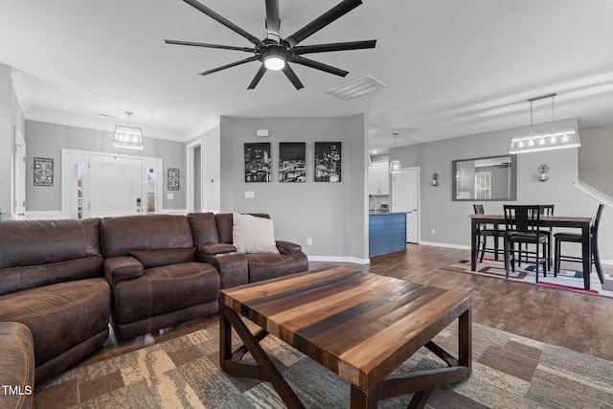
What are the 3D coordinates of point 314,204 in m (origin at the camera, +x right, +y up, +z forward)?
(0.15, 0.00, 4.93)

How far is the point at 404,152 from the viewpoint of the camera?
7.25 meters

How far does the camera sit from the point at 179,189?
6266 mm

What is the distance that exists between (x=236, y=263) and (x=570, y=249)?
6.08 m

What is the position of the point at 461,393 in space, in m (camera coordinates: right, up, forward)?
(0.83, -1.01, 1.45)

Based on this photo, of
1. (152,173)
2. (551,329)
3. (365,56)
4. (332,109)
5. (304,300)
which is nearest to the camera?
(304,300)

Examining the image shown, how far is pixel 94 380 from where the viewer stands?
1.53 meters

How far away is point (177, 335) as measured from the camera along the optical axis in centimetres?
208

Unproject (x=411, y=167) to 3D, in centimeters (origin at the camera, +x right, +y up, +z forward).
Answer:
(276, 98, 709)

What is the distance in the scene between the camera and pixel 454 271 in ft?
13.4

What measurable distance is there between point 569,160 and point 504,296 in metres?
3.75

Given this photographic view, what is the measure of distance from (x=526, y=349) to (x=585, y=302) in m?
1.65

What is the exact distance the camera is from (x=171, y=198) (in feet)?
20.2

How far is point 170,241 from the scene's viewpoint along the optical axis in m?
2.72

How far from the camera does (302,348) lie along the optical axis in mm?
1080

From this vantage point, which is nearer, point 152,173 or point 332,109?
point 332,109

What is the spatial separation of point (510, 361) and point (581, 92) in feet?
13.6

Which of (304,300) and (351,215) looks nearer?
(304,300)

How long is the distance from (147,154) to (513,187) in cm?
780

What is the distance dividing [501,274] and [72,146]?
7.54m

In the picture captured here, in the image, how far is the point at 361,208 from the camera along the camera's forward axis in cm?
468

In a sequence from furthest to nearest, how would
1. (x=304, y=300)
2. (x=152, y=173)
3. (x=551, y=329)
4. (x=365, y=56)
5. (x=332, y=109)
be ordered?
(x=152, y=173), (x=332, y=109), (x=365, y=56), (x=551, y=329), (x=304, y=300)
